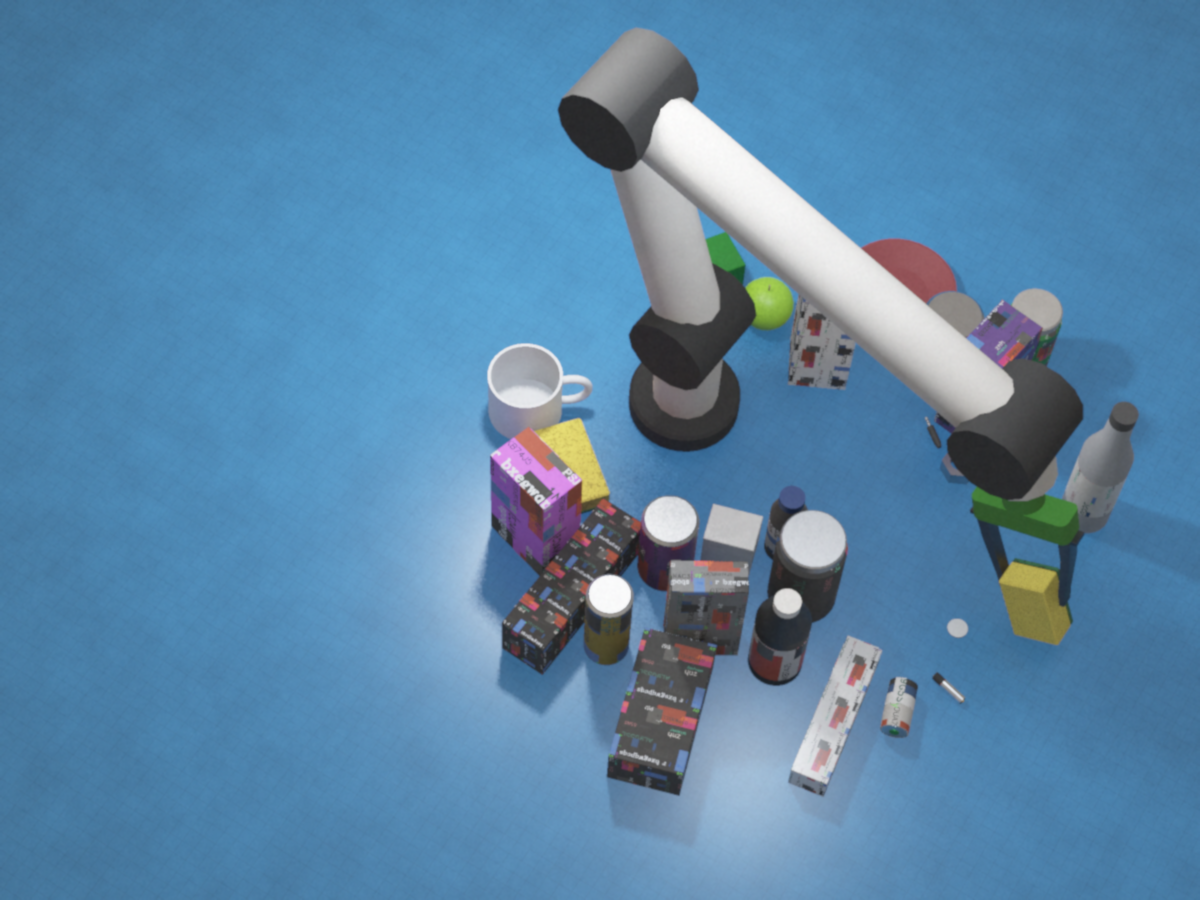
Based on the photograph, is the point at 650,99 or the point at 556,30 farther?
the point at 556,30

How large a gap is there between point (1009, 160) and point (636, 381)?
2.019 feet

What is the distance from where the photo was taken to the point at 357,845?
271.0cm

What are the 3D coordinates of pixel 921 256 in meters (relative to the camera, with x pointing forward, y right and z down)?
(3.107, 0.407, -0.245)

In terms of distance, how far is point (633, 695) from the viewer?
2.743 m

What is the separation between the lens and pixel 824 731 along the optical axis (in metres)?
2.753

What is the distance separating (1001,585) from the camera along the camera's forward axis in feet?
9.167

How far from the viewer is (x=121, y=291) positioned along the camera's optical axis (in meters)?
3.063

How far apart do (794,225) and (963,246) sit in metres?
0.629

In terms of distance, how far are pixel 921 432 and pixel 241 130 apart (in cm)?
96.5

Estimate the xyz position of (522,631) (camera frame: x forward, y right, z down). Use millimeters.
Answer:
(2771, -87, 205)

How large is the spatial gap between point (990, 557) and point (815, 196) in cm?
61.0

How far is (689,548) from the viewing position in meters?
2.797

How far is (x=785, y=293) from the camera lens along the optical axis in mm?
3024

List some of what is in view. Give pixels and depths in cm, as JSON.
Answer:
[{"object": "bottle", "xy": [1103, 469], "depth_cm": 280.8}]

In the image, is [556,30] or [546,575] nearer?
[546,575]

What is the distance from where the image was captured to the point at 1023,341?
287.0 centimetres

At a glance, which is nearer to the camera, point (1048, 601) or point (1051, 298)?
point (1048, 601)
